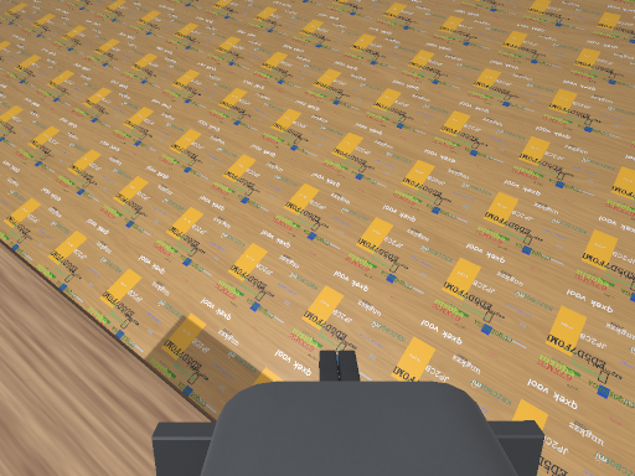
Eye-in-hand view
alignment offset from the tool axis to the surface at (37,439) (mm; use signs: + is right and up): -131, -54
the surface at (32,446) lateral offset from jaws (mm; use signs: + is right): -132
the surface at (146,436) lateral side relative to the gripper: left
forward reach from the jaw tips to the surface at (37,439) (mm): 21
